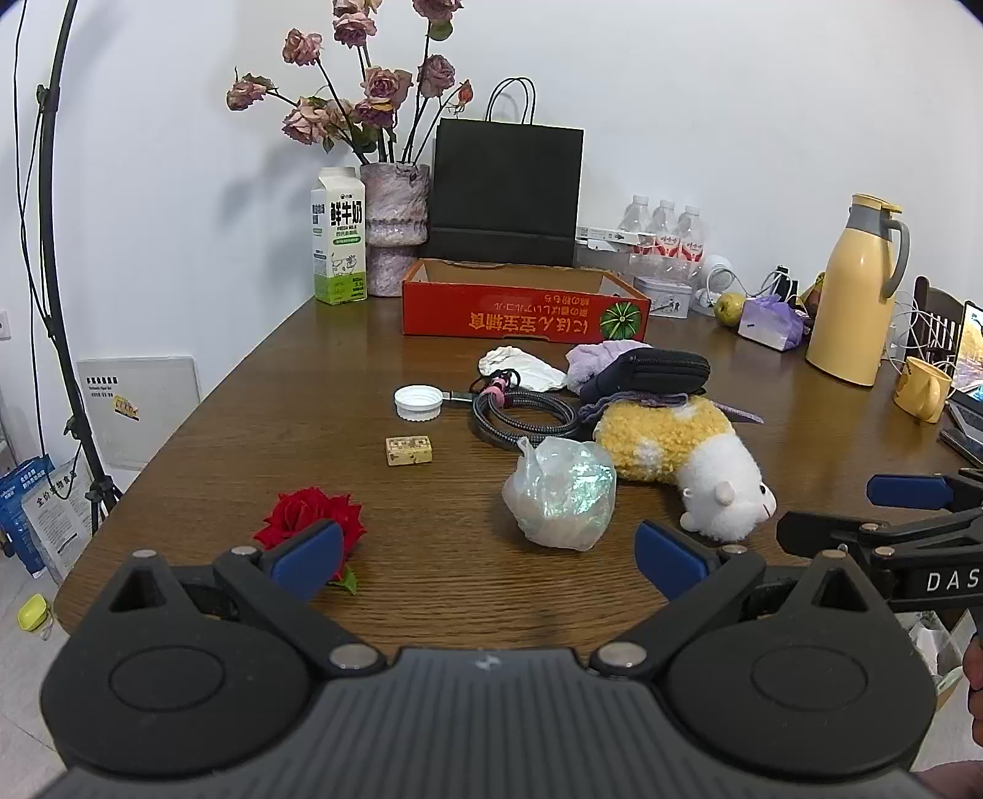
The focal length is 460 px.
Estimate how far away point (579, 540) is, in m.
0.229
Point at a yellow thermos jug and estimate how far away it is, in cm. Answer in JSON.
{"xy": [857, 288], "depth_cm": 52.9}
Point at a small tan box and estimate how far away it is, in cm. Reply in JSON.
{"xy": [409, 449], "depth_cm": 31.5}
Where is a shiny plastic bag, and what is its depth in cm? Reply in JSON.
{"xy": [561, 492], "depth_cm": 22.5}
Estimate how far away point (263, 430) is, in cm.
34.6
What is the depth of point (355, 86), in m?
0.694
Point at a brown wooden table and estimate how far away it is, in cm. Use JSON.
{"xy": [429, 583], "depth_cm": 22.2}
